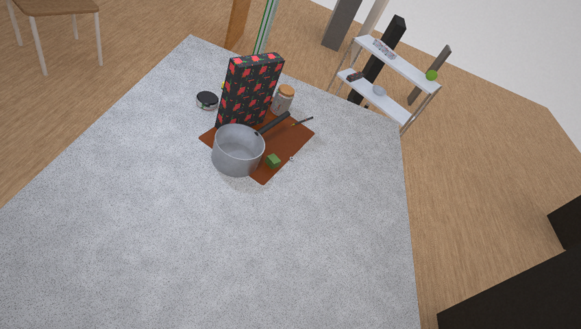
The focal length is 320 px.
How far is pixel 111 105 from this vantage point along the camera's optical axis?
225.4 cm

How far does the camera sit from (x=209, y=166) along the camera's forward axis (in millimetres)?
1062

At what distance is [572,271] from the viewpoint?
1348 mm

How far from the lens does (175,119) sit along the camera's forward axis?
114.9cm

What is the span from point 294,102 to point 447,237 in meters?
1.85

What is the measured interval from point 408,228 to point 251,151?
657mm

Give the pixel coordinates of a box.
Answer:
(249, 88)

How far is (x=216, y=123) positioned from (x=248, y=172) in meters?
0.24

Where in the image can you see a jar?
(282, 99)

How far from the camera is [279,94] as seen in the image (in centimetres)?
129.1

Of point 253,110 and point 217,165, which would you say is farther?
point 253,110

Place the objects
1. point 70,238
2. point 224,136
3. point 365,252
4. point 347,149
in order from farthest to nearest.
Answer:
point 347,149 → point 224,136 → point 365,252 → point 70,238

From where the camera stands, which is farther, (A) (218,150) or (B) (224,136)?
(B) (224,136)

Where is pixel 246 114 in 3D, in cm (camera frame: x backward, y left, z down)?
(-117.8, 16.3, -18.8)

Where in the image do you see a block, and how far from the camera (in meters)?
[273, 161], 1.130 meters

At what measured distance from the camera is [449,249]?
244.7cm

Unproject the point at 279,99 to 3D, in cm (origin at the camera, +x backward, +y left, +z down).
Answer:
(-130.1, 4.4, -26.7)

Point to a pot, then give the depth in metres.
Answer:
(240, 147), 1.160 metres

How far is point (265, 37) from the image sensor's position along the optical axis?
2.37m

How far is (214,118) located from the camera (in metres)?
1.22

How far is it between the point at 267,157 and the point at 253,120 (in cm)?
18.9
